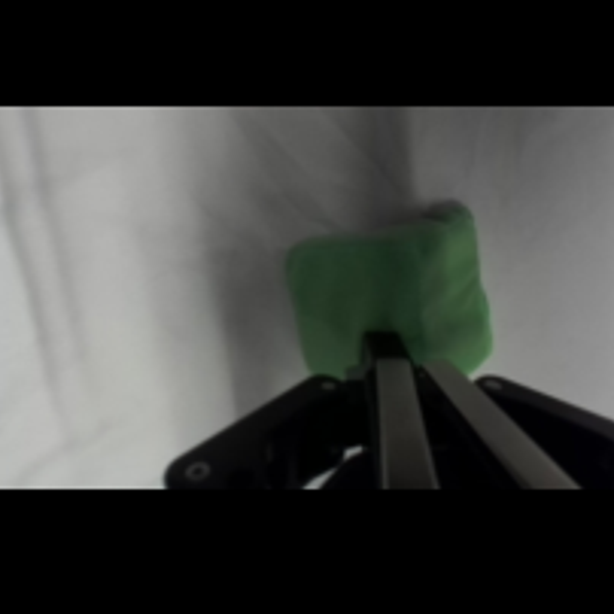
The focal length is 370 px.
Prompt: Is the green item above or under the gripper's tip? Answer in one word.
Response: Under

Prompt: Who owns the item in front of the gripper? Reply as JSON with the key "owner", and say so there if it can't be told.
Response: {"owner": "can't tell from the photo"}

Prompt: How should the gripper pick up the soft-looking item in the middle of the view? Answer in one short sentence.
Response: Pinch a raised fold or edge gently and lift it slowly.

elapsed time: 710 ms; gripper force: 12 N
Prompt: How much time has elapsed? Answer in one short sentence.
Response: The elapsed time is 710 ms.

Prompt: For this image, determine the depth of the spot near (390, 284). Report lengths in inches. Leave out the unit.
Response: 6.0

